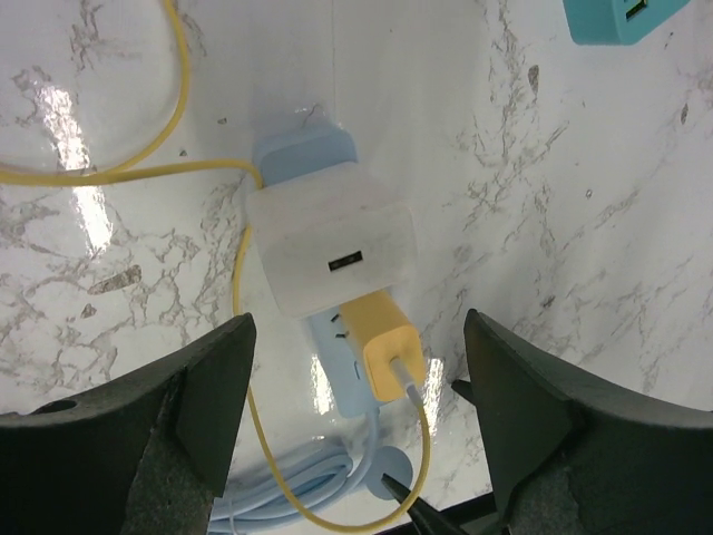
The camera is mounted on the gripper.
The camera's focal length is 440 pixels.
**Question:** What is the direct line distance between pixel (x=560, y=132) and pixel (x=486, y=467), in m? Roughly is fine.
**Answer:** 0.31 metres.

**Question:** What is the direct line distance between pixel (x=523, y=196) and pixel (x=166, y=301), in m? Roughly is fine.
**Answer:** 0.21 metres.

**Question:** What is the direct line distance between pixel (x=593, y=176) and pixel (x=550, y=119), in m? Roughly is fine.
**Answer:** 0.06 metres.

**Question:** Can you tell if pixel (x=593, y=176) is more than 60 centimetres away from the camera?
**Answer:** No.

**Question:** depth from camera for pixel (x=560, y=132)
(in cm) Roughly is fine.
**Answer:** 26 centimetres.

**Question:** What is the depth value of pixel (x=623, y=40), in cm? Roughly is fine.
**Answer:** 21 centimetres.

